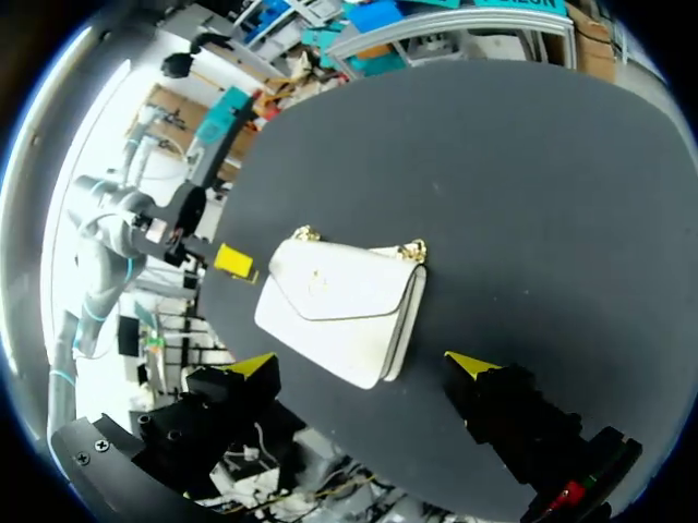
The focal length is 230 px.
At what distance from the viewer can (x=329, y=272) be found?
0.246m

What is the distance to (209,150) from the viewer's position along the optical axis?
112.5 cm

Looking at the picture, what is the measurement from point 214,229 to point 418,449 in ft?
9.976

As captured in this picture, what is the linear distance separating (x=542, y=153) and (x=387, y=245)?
237mm

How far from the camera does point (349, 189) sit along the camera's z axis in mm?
338

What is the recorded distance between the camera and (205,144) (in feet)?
4.141

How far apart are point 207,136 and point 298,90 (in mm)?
1793

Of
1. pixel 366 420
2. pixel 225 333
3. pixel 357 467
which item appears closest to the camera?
pixel 366 420

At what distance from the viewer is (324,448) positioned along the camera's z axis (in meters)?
0.824

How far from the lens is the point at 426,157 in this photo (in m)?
0.275

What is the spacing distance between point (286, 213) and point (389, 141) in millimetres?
231

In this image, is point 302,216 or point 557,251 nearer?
point 557,251

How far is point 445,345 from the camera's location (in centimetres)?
21.7

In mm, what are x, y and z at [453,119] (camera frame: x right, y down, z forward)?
(133, -221, 264)

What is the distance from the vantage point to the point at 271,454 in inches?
34.41

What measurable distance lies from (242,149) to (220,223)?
2.758 meters

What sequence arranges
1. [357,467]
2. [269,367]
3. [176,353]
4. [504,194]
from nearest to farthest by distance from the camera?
[269,367] → [504,194] → [357,467] → [176,353]

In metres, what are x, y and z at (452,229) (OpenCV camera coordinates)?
(0.101, -0.047, 0.240)

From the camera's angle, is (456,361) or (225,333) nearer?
(456,361)

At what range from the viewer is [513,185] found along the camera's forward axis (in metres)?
0.207

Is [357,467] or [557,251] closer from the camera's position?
[557,251]

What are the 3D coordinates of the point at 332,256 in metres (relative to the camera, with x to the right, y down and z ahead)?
(-0.032, -0.016, 0.251)

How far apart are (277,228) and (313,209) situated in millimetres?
96
